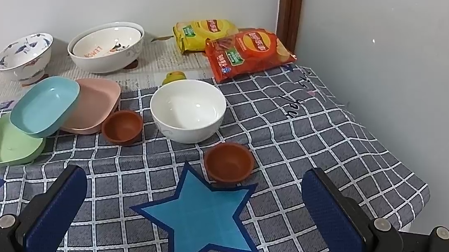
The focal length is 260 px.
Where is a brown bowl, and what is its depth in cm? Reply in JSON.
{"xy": [229, 162], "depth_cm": 37.1}
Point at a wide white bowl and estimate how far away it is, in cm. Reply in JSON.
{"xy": [26, 50], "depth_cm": 61.7}
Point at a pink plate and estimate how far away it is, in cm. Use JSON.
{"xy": [100, 94], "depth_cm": 51.0}
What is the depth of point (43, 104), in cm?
44.6
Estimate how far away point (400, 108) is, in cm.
40.7
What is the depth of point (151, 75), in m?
0.570
